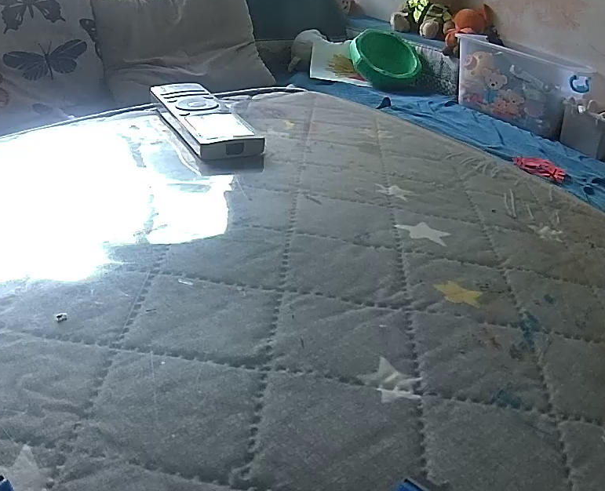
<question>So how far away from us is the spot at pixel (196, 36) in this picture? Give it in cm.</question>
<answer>About 185.7 cm.</answer>
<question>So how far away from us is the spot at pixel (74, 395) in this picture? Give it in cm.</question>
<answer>About 17.8 cm.</answer>
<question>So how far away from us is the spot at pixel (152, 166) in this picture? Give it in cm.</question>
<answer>About 37.1 cm.</answer>
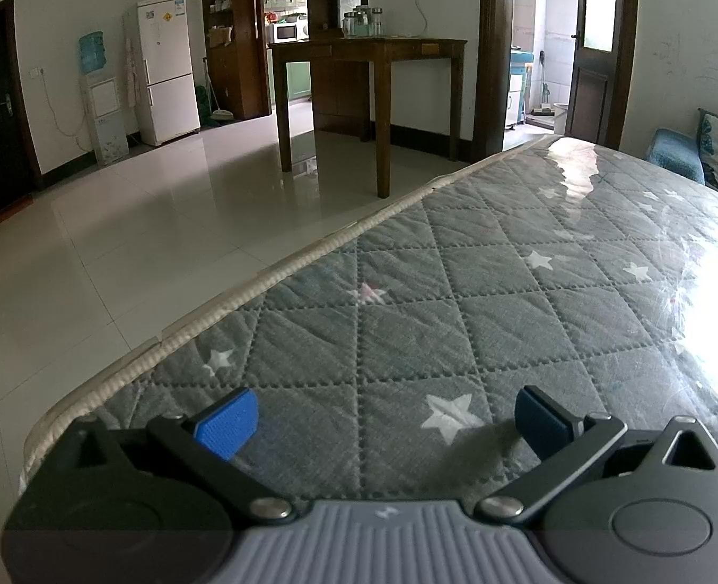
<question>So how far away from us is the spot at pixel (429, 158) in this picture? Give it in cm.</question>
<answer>About 237.9 cm.</answer>
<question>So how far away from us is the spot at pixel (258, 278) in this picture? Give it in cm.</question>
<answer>About 23.7 cm.</answer>
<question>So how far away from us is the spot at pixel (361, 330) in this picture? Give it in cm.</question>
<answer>About 19.6 cm.</answer>
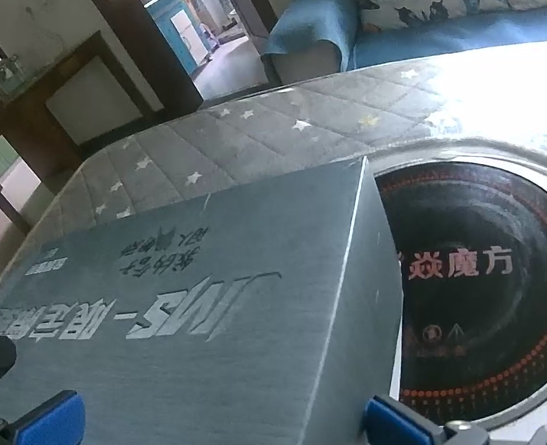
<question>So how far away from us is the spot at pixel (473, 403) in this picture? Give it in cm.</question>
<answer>About 20.7 cm.</answer>
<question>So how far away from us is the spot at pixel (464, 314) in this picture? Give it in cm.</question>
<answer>About 25.1 cm.</answer>
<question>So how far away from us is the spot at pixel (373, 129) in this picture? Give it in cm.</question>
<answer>About 43.5 cm.</answer>
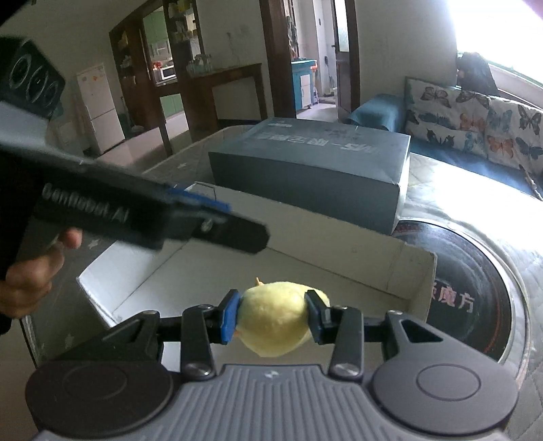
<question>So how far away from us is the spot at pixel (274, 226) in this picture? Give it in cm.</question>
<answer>About 27.1 cm.</answer>
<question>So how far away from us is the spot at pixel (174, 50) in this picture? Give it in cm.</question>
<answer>About 244.4 cm.</answer>
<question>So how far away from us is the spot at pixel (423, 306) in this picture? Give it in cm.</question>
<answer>About 17.9 cm.</answer>
